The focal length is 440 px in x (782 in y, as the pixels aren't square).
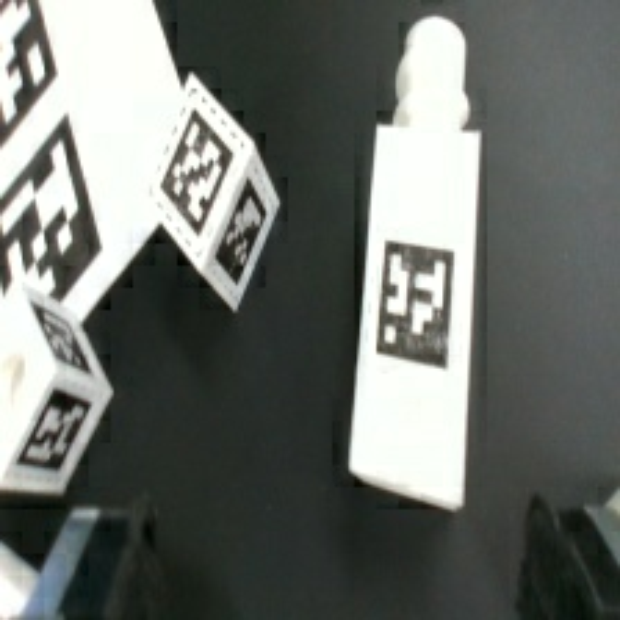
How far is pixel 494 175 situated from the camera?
0.508 ft

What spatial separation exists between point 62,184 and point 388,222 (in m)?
0.15

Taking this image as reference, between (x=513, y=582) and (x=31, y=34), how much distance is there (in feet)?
0.82

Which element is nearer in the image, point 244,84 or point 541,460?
point 541,460

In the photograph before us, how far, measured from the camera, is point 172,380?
0.17 meters

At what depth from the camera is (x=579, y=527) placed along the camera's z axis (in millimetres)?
73

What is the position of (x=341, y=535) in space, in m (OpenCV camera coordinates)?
(0.009, 0.044, 0.148)

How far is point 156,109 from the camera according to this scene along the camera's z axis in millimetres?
193

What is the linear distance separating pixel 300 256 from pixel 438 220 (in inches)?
2.29

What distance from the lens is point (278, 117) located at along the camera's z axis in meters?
0.18

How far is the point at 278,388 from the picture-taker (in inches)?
6.35

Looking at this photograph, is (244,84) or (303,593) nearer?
(303,593)

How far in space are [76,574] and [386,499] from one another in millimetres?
100

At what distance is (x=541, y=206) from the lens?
15.0 cm

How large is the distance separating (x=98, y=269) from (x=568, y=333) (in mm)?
181

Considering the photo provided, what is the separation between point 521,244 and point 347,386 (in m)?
0.07

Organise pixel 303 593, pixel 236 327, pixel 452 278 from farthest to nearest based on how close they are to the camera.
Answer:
pixel 236 327
pixel 303 593
pixel 452 278

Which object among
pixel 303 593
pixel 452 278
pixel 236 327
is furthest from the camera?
pixel 236 327

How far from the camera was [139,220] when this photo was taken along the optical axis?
0.611 ft

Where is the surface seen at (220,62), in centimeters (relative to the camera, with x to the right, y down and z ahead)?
(-4.1, -5.9, 19.0)

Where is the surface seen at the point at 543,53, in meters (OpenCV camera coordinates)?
(0.082, -0.051, 0.157)

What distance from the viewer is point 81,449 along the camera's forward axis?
0.17 m

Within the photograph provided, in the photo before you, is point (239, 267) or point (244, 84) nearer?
point (239, 267)
